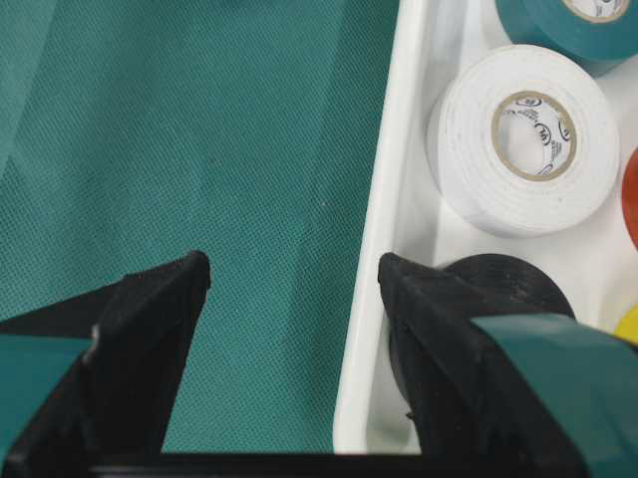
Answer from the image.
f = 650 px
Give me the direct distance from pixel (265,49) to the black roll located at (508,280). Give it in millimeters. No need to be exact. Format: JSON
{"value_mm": 131}
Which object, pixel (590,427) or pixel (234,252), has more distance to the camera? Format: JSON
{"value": "pixel (234,252)"}
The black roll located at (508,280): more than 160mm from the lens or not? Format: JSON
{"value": true}
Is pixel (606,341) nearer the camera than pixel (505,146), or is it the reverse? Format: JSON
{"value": "pixel (606,341)"}
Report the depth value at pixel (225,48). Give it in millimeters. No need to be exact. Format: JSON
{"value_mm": 255}
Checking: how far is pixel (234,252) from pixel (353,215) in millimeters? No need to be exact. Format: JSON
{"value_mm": 49}
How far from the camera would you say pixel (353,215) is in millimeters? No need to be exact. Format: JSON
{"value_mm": 256}
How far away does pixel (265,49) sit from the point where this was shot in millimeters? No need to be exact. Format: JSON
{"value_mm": 259}
